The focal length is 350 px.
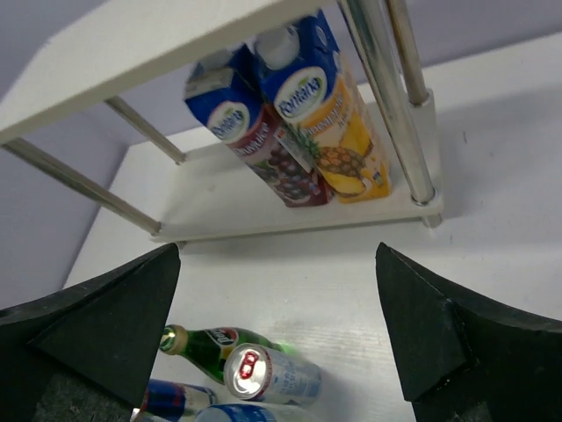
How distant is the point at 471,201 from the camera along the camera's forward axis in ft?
1.455

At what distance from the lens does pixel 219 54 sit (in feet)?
1.078

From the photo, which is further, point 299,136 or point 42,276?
point 42,276

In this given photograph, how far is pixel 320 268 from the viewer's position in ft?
1.648

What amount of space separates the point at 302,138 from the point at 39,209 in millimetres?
730

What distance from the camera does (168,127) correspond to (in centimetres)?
87.8

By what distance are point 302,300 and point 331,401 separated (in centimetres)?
13.3

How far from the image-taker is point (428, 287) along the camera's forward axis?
9.3cm

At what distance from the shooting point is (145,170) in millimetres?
872

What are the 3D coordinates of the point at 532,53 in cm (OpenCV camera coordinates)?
(36.1, -23.0, 50.4)

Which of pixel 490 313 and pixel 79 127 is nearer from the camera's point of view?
pixel 490 313

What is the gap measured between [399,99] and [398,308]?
0.682 feet

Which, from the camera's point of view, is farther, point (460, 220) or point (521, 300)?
point (460, 220)

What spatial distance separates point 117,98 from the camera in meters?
0.576

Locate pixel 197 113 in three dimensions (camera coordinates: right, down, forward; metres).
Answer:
(-0.090, -0.094, 0.339)

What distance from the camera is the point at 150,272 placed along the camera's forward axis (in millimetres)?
119

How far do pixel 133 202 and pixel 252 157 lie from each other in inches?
22.05

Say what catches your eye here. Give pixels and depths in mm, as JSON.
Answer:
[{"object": "green bottle", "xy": [206, 343], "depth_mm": 360}, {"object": "cartons", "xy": [299, 132], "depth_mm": 340}, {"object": "can", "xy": [263, 374], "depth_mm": 328}]
